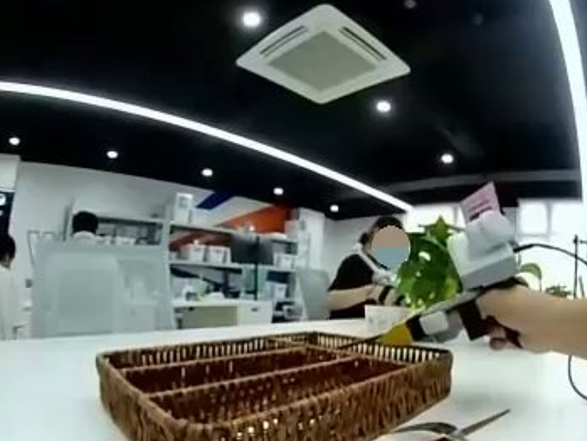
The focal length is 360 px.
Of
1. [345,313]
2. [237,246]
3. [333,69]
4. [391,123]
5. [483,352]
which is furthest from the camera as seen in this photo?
[237,246]

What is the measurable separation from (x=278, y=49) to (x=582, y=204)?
440.1 centimetres

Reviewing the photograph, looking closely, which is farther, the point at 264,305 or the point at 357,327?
the point at 264,305

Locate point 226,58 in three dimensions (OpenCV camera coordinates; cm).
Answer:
(-60.2, -132.0, 264.7)

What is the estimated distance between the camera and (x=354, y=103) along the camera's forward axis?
323.3 centimetres

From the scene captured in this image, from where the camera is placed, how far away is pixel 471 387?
37.6 cm

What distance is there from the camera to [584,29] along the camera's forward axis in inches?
60.91

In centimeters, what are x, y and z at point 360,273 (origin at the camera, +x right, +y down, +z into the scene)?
(34.0, 26.8, 176.6)

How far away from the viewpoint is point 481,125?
10.459 ft

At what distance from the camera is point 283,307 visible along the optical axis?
4145 millimetres

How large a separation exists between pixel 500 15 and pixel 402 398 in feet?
8.035

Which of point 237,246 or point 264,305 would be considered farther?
point 237,246

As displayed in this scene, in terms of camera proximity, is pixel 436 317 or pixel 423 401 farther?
pixel 436 317

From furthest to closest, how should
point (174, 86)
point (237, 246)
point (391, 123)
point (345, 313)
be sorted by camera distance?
point (237, 246) → point (391, 123) → point (174, 86) → point (345, 313)

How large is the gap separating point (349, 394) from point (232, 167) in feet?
16.274

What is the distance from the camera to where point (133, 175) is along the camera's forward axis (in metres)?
4.789

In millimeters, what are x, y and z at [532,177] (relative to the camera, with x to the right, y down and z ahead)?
(2914, -698, 3759)

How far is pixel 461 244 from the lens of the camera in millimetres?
335

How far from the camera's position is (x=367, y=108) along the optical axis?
3292 mm

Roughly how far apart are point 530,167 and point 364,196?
99.85 inches

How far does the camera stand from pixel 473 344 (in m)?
0.720

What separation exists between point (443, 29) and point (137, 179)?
4203 millimetres

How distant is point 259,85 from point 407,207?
3337 mm
